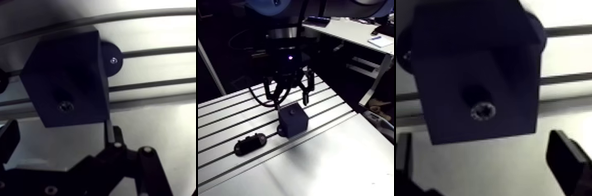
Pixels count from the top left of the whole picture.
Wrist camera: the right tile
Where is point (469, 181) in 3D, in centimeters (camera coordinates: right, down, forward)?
(-2.7, 9.8, 36.3)

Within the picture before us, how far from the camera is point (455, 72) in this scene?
180mm

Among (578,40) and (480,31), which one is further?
(578,40)

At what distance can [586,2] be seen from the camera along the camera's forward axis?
238 mm

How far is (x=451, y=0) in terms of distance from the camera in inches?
8.71

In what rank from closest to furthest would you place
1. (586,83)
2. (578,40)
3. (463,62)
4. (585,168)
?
(585,168) < (463,62) < (578,40) < (586,83)

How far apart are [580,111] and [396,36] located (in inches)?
7.27

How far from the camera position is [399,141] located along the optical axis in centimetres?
15.2

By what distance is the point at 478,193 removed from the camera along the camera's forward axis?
0.381 meters

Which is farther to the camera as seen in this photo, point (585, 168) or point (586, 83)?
point (586, 83)

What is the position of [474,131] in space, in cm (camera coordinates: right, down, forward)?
(-1.3, 2.3, 21.4)

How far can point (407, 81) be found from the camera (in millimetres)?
264

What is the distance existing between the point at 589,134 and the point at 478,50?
20.3 cm

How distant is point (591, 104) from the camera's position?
30.4 centimetres

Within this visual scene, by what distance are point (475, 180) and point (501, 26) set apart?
223 millimetres

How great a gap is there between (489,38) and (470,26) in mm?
18

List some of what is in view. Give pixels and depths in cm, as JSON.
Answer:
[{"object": "bolt", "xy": [482, 110], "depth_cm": 19.6}]

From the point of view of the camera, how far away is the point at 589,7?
241 millimetres
